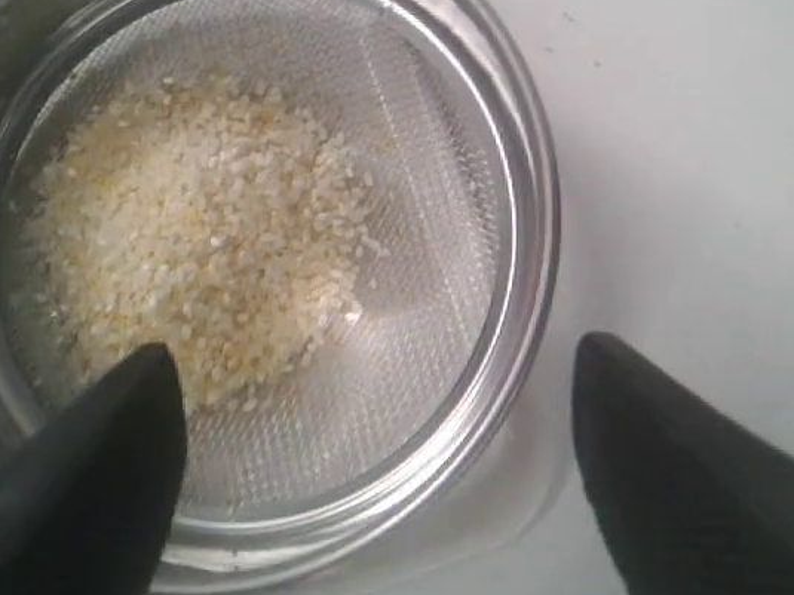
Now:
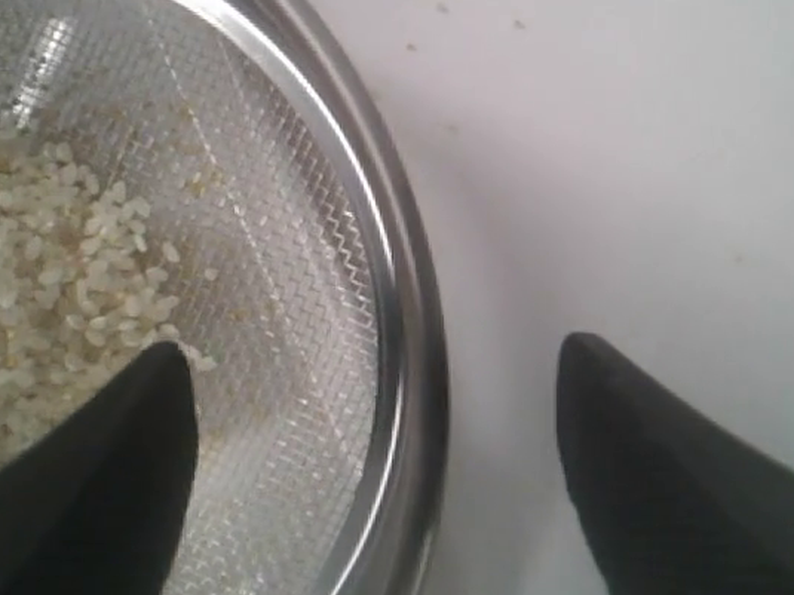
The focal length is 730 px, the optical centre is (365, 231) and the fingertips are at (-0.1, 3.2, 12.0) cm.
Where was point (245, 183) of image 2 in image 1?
[414, 151]
